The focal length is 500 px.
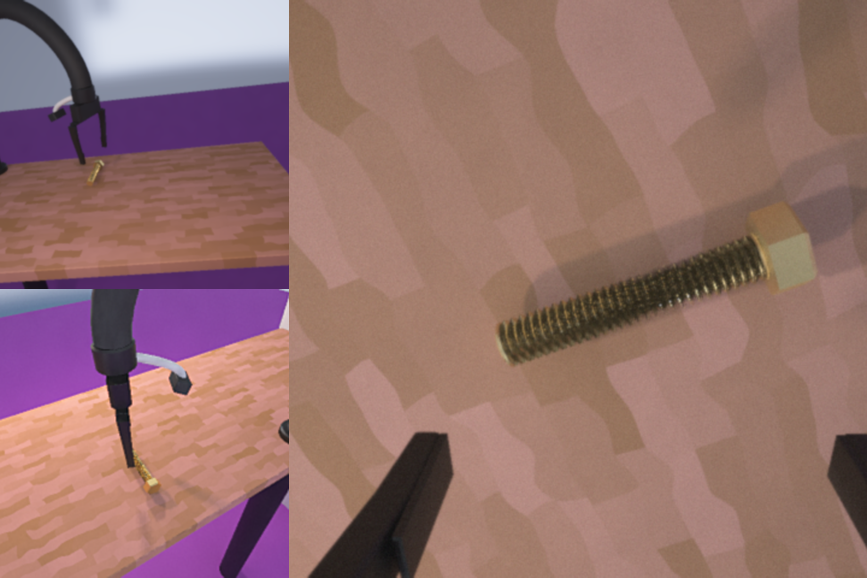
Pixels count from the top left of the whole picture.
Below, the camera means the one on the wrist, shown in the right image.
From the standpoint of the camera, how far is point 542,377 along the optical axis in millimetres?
232

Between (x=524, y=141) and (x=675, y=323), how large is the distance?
100mm

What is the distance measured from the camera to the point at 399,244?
212 mm

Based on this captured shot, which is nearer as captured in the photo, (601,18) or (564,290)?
(601,18)

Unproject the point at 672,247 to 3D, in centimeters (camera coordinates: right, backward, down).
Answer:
(4.0, -20.8, -1.7)

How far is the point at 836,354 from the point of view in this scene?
0.223 metres

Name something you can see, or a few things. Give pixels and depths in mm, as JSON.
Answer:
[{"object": "bolt", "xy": [719, 268], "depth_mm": 186}]

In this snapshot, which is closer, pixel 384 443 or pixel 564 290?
pixel 564 290

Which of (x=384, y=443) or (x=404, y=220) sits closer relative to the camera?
(x=404, y=220)

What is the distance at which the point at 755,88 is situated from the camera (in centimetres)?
18.5

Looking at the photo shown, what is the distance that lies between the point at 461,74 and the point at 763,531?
26.2 centimetres

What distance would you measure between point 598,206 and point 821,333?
11.6 cm

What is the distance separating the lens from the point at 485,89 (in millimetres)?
189

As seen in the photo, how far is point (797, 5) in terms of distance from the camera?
0.572 ft

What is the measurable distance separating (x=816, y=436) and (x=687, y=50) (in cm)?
18.6

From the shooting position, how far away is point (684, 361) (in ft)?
0.744

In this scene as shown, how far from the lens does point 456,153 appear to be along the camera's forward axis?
7.80 inches

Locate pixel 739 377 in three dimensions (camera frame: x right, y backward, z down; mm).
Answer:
(75, -229, 41)
